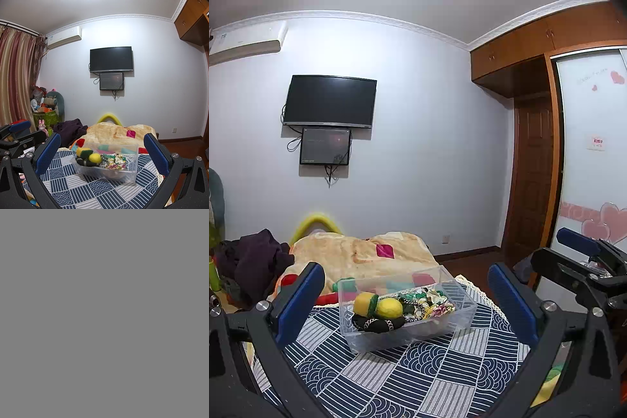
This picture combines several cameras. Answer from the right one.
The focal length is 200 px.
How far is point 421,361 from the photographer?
0.277 metres

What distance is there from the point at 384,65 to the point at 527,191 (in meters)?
1.994

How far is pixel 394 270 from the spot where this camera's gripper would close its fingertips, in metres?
0.679

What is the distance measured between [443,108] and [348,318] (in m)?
1.905

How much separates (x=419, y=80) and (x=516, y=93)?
1.251 m

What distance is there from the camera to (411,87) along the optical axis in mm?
1583

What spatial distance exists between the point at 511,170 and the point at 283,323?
2.579 metres

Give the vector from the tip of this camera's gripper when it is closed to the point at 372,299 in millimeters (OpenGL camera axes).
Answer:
(-65, -114, -161)

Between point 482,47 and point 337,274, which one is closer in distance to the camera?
point 337,274

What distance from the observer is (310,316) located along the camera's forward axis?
0.351m

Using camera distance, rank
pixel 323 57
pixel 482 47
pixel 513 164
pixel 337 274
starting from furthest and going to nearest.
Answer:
pixel 513 164 → pixel 482 47 → pixel 323 57 → pixel 337 274

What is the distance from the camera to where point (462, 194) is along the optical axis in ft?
6.801

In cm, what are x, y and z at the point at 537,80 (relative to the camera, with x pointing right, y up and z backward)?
(123.3, 128.6, -140.4)

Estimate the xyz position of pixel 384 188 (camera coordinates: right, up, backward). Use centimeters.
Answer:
(-29.5, 18.0, -168.6)

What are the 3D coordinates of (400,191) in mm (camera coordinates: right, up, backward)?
(-159, 151, -1759)

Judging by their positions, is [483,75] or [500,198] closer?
[483,75]

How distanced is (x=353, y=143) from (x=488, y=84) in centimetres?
165.0

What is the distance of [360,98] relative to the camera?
4.473ft

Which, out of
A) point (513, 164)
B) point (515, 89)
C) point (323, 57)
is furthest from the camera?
point (513, 164)

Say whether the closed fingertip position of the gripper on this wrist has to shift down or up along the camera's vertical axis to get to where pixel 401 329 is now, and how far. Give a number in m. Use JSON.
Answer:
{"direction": "down", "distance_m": 0.169}

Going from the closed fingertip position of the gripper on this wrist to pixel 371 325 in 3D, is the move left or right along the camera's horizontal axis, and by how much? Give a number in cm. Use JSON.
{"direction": "left", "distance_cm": 6.2}

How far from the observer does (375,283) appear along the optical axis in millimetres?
424

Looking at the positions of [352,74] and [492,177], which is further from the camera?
[492,177]

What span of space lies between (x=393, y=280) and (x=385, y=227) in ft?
4.457

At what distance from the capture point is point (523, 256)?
6.791 ft

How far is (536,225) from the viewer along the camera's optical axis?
6.309 ft

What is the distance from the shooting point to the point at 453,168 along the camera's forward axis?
1.948 metres
